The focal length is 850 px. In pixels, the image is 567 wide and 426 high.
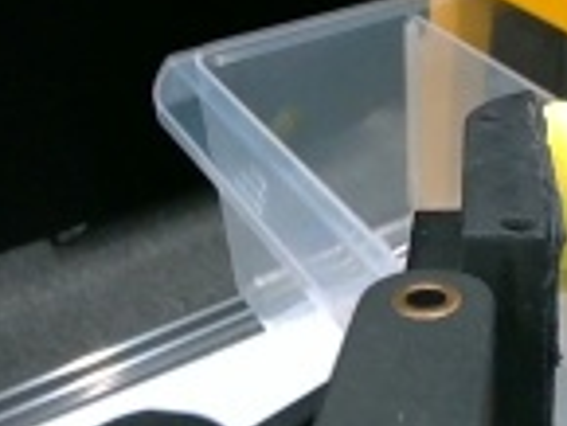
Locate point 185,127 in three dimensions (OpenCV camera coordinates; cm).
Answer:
(-2.3, -2.1, 21.8)

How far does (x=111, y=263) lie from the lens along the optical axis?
1692mm

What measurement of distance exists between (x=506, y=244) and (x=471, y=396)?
2.1 cm

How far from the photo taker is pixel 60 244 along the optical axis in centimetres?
173.7

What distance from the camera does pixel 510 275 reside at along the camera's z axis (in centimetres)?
7.7

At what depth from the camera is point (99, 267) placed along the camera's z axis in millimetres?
1681

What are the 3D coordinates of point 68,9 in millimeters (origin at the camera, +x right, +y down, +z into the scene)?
(-312, -308, 1361)

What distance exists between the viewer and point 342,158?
0.901ft

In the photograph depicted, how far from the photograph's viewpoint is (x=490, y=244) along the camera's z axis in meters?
0.08

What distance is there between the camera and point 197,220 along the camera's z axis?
1773 mm

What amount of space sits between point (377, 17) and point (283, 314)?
9.0 centimetres

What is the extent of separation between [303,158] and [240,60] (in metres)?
0.04

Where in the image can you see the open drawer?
[303, 130]

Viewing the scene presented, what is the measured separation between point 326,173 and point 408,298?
204 mm

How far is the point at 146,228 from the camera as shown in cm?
176.7
